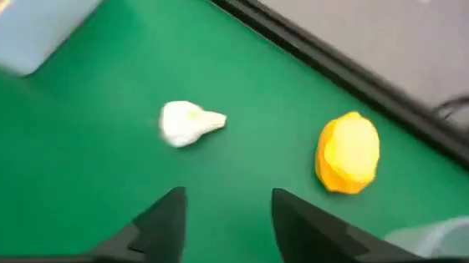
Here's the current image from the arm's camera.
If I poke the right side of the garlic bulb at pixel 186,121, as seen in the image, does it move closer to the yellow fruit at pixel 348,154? no
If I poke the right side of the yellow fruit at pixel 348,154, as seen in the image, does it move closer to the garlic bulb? yes
